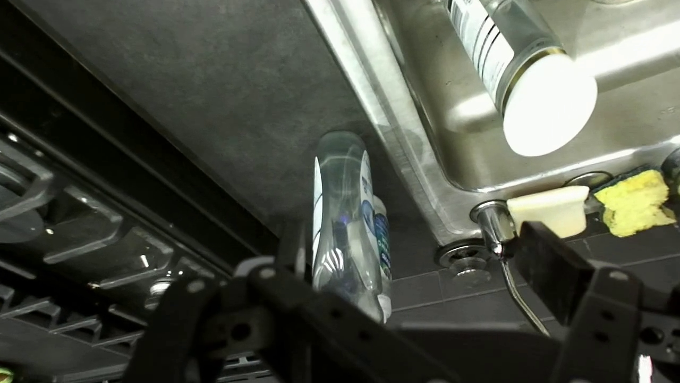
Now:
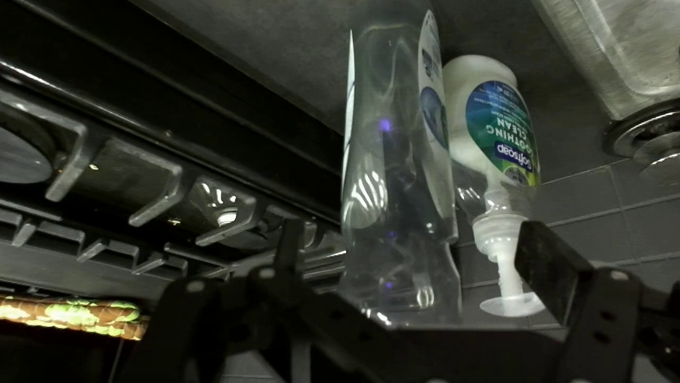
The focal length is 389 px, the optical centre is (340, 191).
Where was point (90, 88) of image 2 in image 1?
[133, 192]
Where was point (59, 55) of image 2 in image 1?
[118, 169]
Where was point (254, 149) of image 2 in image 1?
[219, 239]
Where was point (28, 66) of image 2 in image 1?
[103, 177]
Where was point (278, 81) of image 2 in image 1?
[239, 192]
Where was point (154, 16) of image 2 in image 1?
[171, 144]
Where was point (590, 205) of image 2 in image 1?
[426, 297]
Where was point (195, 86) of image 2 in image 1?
[190, 193]
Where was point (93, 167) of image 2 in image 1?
[48, 231]
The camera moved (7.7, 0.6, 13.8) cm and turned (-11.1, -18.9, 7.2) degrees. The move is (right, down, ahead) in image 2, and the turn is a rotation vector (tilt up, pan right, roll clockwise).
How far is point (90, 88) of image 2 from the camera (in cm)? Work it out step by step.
Match in image 1: (133, 192)
Lens distortion: small
Without the rotation = (133, 192) rotated by (11.1, 18.9, -7.2) degrees = (273, 135)
Disparity in x = 273 - 90 = 183 px
Pixels from centre = 273 - 340 = -67 px
Depth = (focal length * move right - pixels from centre * move ahead) / disparity = (389 * 7.7 - (-67) * 13.8) / 183 = (2995.3 - (-924.6)) / 183 = 3919.9 / 183 = 21.4 cm
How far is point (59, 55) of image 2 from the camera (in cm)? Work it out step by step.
Match in image 1: (118, 169)
Lens distortion: small
Without the rotation = (118, 169) rotated by (11.1, 18.9, -7.2) degrees = (257, 117)
Disparity in x = 257 - 59 = 198 px
Pixels from centre = 257 - 340 = -83 px
Depth = (focal length * move right - pixels from centre * move ahead) / disparity = (389 * 7.7 - (-83) * 13.8) / 198 = (2995.3 - (-1145.4)) / 198 = 4140.7 / 198 = 20.9 cm
